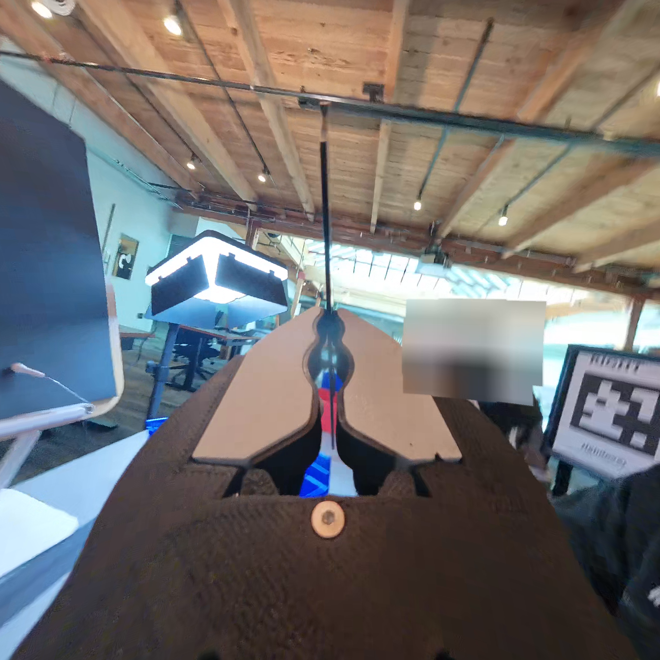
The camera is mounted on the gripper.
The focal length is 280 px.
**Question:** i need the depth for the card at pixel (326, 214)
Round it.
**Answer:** approximately 13 cm

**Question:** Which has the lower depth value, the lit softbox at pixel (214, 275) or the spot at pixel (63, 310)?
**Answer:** the spot at pixel (63, 310)

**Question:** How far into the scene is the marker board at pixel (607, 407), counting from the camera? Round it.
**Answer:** approximately 65 cm

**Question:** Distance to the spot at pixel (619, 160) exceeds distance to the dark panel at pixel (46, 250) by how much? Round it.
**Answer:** approximately 244 cm

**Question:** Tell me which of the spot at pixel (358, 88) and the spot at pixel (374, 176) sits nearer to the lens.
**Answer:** the spot at pixel (358, 88)

